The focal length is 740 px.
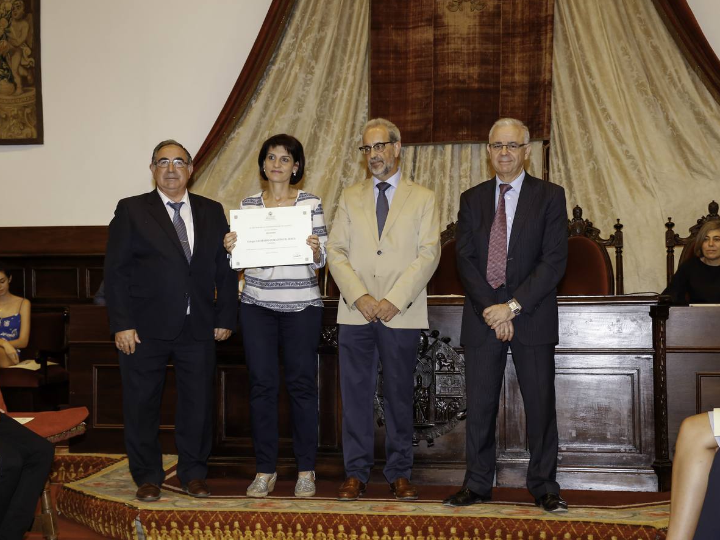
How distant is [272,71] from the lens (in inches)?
242

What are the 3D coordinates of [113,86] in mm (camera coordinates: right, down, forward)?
(-2140, -1588, 6466)

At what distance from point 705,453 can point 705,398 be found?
1.55 m

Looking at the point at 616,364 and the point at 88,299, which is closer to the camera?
the point at 616,364

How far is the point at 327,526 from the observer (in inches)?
116

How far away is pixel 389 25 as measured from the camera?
590 cm

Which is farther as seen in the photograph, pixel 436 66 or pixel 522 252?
pixel 436 66

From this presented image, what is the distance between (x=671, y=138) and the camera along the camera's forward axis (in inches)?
218

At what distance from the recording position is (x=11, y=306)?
18.9 ft

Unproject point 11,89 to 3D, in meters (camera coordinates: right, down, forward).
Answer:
(-3.07, -1.59, 6.58)

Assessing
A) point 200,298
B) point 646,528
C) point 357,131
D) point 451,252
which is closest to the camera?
point 646,528

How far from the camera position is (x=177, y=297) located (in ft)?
10.5

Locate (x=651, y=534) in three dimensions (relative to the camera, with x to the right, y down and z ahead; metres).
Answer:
(1.08, 0.98, 2.75)

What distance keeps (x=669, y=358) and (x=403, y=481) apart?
4.68ft

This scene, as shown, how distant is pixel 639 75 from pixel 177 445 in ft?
14.3

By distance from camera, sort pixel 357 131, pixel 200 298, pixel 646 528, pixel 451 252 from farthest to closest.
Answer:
pixel 357 131 → pixel 451 252 → pixel 200 298 → pixel 646 528

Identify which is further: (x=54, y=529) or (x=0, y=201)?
(x=0, y=201)

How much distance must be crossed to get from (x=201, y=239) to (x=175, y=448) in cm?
173

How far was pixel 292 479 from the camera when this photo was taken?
3654 millimetres

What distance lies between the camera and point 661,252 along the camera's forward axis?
560cm

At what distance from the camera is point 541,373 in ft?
9.89

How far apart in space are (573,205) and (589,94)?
853 mm

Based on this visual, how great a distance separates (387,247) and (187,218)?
3.03 feet
